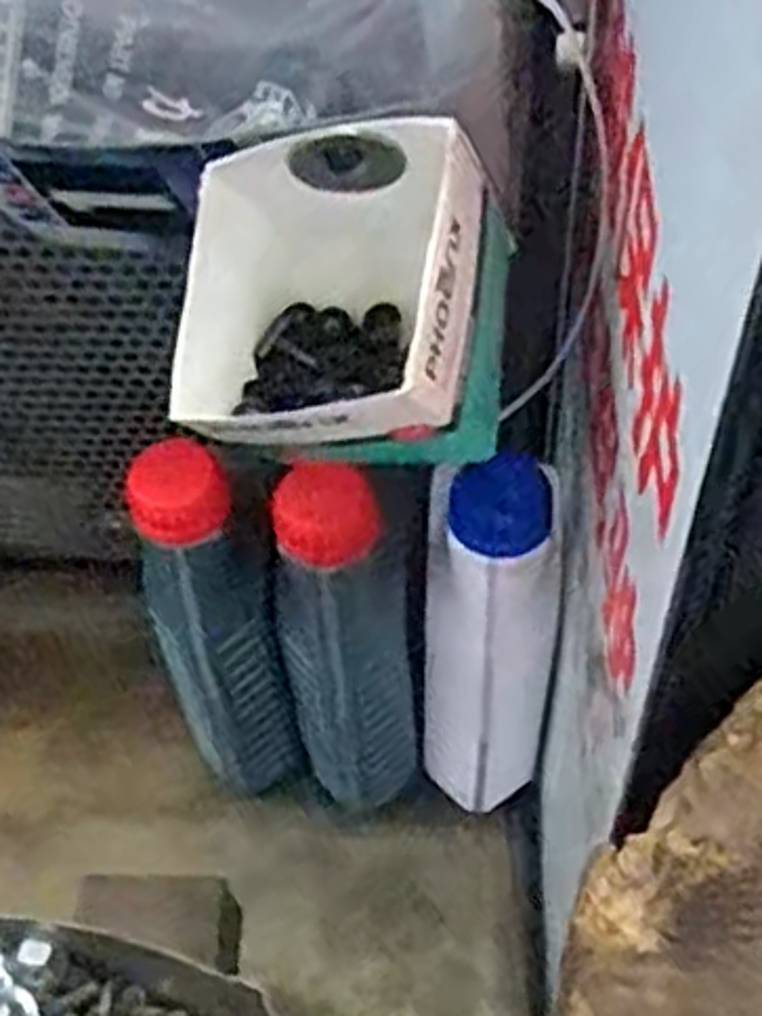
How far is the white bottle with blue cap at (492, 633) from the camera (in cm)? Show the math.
Endpoints: (497, 453), (488, 812)
Physical size ≈ 18.3 cm
Apparent size = √((497 - 488)² + (812 - 453)²) = 359 px
Focal length ≈ 1250 px
Depth = focal length · physical size / apparent size = 1250 · 18.3 / 359 = 63.7 cm
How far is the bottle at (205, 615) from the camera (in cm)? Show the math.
Endpoints: (180, 435), (248, 797)
Physical size ≈ 19.1 cm
Apparent size = √((248 - 180)² + (797 - 435)²) = 368 px
Depth = focal length · physical size / apparent size = 1250 · 19.1 / 368 = 64.9 cm
